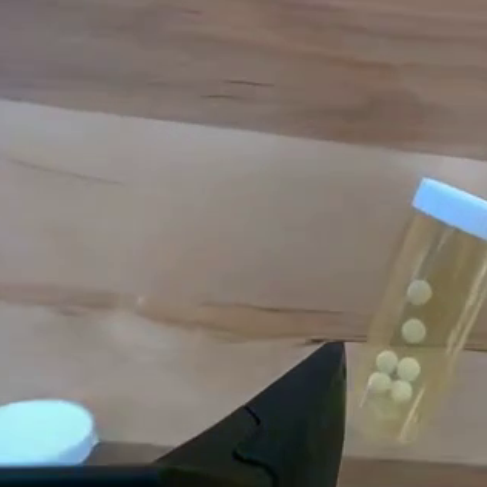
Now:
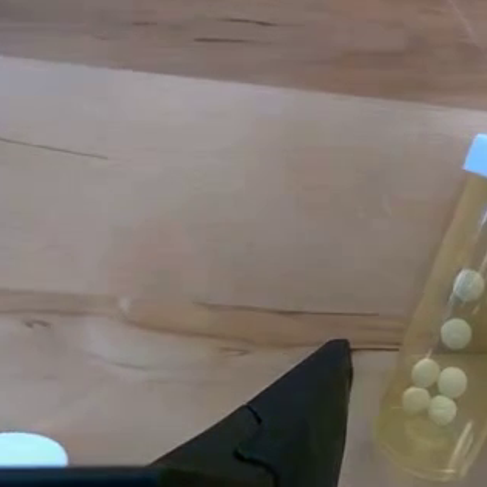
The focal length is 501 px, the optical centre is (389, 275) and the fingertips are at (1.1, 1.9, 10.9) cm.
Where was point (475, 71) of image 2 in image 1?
[422, 123]
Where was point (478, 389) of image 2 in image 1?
[428, 374]
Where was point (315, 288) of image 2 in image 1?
[294, 291]
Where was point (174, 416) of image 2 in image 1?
[184, 389]
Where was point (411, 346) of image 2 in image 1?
[375, 340]
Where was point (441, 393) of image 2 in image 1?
[400, 378]
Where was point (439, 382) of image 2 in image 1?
[398, 369]
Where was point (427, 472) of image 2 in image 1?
[385, 440]
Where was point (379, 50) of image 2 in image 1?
[347, 106]
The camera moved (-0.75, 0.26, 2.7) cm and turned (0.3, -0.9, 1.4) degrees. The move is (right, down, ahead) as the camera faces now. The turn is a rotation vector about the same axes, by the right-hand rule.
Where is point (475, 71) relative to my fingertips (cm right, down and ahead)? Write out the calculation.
Match in image 1: (422, 123)
Lens distortion: small
With the camera's turn undone = (422, 123) rotated by (-0.3, 0.9, -1.4) degrees = (426, 125)
Shift in y = 125 − 71 = 54 px
Pixels from centre = 125 − 275 = -150 px
Depth = (focal length × move down − pixels from centre × move ahead) ÷ shift = (501 × 0.26 − (-150) × 2.7) ÷ 54 = (130.26 − (-405)) ÷ 54 = 535.26 ÷ 54 = 9.9 cm
Right of the camera = (x − centre x) × depth ÷ focal length = (475 − 389) × 9.9 ÷ 501 = 1.7 cm
Down from the camera = (y − centre y) × depth ÷ focal length = (71 − 275) × 9.9 ÷ 501 = -4.0 cm
Offset = (right, down, depth) − fingertips = (1.7, -4.0, 9.9) − (1.1, 1.9, 10.9) = (0.6, -5.9, -1.0) cm
Between the fingers? no
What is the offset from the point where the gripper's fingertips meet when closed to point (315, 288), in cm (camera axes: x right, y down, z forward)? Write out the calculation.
Match in image 1: (294, 291)
Lens distortion: small, but the parallax is too slight for a reliable depth
Depth by eye ≈ 10.6 cm
Right of the camera = (x − centre x) × depth ÷ focal length = (315 − 389) × 10.6 ÷ 501 = -1.6 cm
Down from the camera = (y − centre y) × depth ÷ focal length = (288 − 275) × 10.6 ÷ 501 = 0.3 cm
Offset = (right, down, depth) − fingertips = (-1.6, 0.3, 10.6) − (1.1, 1.9, 10.9) = (-2.7, -1.6, -0.3) cm
Between the fingers? maybe
